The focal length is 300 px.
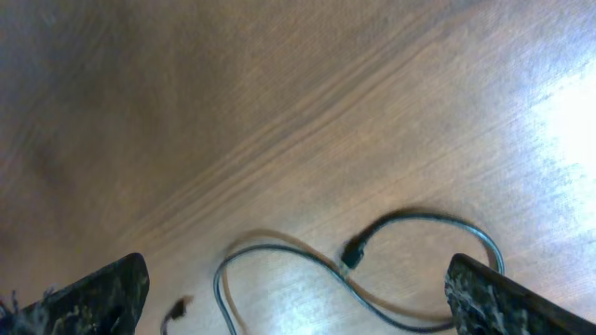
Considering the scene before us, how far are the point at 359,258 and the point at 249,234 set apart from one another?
109mm

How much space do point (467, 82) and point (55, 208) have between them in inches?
17.40

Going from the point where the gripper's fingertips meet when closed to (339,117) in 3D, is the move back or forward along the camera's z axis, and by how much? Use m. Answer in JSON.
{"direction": "forward", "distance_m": 0.142}

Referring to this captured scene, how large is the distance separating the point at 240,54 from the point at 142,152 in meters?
0.14

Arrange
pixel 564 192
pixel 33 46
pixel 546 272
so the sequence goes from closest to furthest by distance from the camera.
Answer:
1. pixel 564 192
2. pixel 546 272
3. pixel 33 46

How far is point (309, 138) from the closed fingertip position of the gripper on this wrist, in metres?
0.16

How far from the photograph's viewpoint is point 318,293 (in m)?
0.31

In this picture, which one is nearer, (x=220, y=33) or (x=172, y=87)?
(x=220, y=33)

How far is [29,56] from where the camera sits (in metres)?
0.28

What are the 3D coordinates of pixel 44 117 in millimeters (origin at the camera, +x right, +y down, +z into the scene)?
(-257, -50, 306)

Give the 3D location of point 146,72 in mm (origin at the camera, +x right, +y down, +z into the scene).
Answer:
(-129, -82, 260)

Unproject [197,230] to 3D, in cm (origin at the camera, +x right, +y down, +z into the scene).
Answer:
(-10.1, 6.7, 31.4)

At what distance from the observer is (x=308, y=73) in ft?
0.75

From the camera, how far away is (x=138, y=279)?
0.296 ft

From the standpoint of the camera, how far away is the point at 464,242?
252mm

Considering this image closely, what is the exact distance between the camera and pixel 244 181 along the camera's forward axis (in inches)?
10.97

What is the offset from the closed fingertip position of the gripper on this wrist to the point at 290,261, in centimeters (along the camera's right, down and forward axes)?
(-0.5, 6.1, 20.7)

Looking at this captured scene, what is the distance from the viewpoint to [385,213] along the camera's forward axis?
25.8cm

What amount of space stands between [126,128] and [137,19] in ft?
0.33

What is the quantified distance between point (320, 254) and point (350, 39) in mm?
191

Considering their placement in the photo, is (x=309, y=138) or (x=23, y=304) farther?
(x=23, y=304)

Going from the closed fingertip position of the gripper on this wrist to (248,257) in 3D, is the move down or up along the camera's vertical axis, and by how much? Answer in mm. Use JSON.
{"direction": "down", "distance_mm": 59}

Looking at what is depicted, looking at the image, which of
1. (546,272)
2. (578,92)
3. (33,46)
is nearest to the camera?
(578,92)

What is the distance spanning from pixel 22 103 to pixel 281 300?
1.102ft

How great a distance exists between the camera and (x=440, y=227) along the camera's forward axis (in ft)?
0.82

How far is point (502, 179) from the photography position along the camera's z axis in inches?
8.88

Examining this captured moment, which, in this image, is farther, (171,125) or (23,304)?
(23,304)
